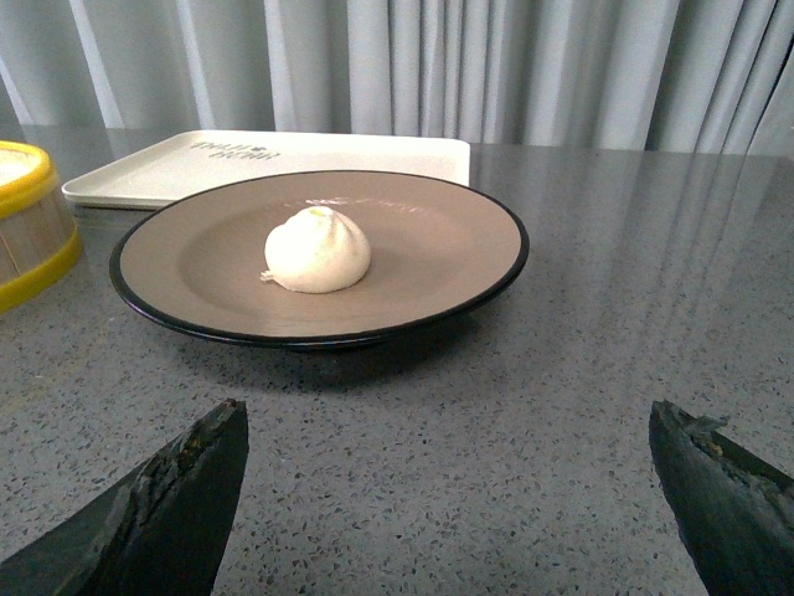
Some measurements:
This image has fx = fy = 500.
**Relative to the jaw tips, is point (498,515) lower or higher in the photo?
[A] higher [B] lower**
B

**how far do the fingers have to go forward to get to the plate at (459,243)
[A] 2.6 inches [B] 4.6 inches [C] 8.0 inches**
C

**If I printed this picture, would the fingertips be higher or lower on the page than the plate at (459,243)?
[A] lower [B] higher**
A

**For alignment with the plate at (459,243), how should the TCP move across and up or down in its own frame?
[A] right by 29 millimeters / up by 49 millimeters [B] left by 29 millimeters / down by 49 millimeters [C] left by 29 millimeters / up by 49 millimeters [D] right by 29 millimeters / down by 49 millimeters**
D

